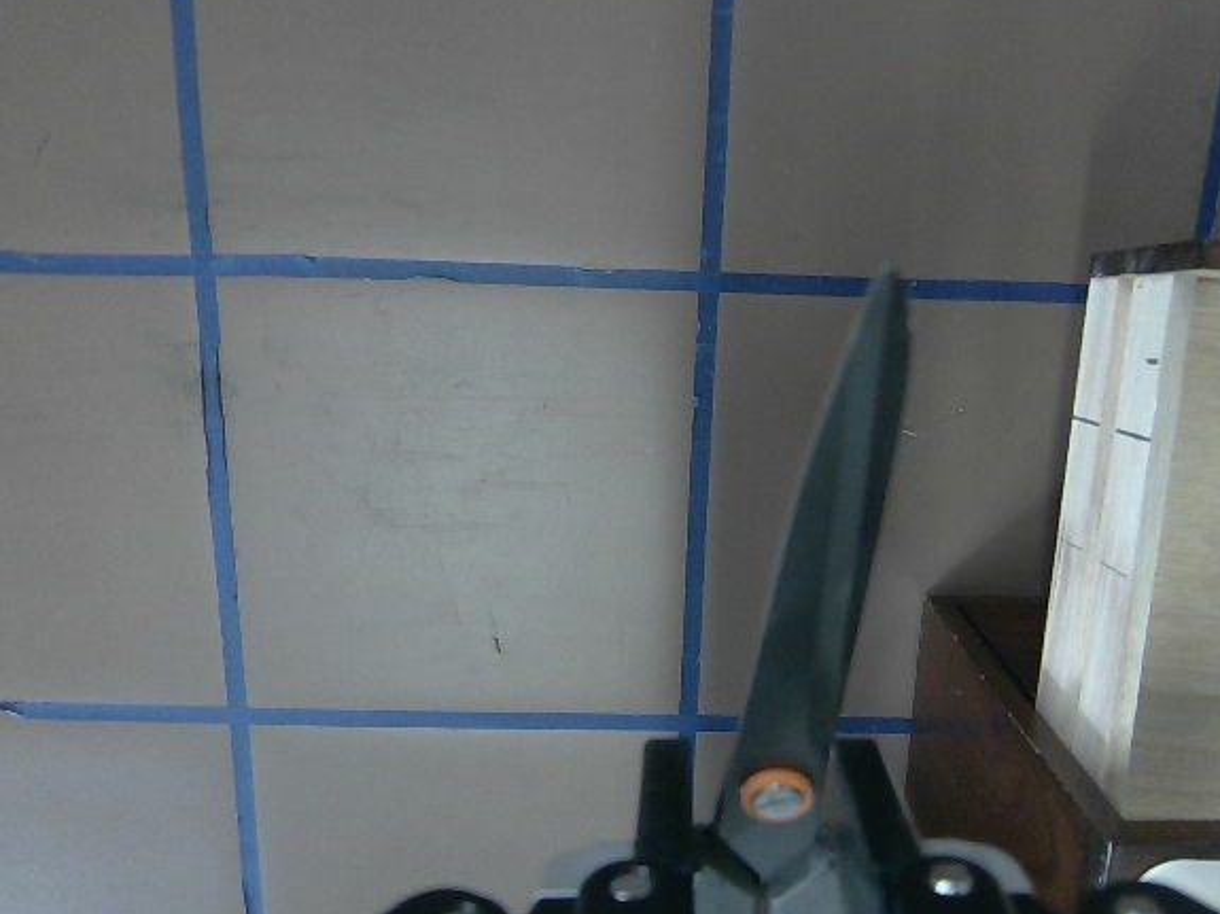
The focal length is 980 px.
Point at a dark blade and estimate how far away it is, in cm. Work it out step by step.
Location: (832, 535)
Edges: (782, 566), (866, 586)
Size in the image = √((866 − 782)² + (586 − 566)²) = 86 px
True size ≈ 1.2 cm
Distance = focal length × true size ÷ size in the image = 980 × 1.2 ÷ 86 = 13.7 cm
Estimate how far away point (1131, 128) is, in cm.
46.7
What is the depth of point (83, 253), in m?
0.465
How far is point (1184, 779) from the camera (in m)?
0.406
